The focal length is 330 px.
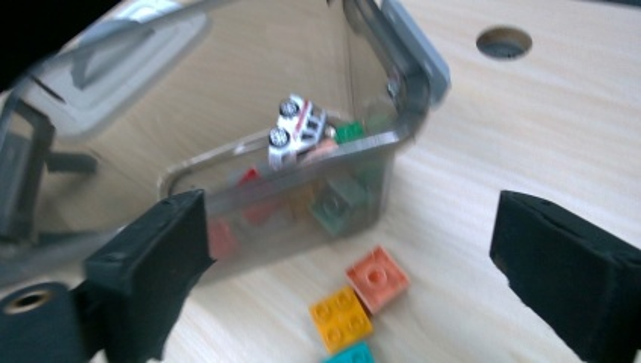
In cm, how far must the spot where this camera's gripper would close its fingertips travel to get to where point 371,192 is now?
8.6

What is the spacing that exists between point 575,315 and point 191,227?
0.085 meters

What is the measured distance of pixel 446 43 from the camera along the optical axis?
337mm

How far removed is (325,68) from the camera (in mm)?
278

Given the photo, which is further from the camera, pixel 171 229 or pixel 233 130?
pixel 233 130

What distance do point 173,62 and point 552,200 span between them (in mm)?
301

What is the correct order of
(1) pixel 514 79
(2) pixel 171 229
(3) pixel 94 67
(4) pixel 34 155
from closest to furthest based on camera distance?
(2) pixel 171 229, (4) pixel 34 155, (3) pixel 94 67, (1) pixel 514 79

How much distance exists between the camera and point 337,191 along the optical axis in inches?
6.91

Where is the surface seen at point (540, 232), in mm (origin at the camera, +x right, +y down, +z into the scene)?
(48, 11, 72)

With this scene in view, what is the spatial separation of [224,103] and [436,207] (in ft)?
0.659

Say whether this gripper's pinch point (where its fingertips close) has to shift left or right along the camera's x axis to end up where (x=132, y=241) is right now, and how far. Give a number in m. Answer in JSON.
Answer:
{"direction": "left", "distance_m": 0.046}

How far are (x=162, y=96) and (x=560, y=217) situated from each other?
0.282 metres

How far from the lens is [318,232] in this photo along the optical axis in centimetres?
23.4

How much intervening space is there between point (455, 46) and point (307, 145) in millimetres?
198

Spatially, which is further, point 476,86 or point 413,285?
point 476,86

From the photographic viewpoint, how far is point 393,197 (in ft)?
0.866

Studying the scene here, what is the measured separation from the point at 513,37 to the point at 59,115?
41.2 centimetres

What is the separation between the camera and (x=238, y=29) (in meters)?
0.241

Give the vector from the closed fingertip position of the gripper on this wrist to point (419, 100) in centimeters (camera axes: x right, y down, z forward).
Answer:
(3.4, -4.2, 3.0)

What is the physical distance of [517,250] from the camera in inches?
3.13

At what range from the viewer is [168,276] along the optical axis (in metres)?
0.070

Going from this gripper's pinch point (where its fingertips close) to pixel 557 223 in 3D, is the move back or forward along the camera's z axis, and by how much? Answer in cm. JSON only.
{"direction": "back", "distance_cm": 4.3}

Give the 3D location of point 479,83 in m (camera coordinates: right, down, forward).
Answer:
(0.148, -0.090, 0.303)

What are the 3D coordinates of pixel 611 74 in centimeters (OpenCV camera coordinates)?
(25.0, -9.1, 28.0)

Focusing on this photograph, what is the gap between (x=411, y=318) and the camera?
0.715 feet

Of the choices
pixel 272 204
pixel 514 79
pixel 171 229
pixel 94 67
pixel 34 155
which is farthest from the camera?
pixel 514 79

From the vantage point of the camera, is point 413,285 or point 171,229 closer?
point 171,229
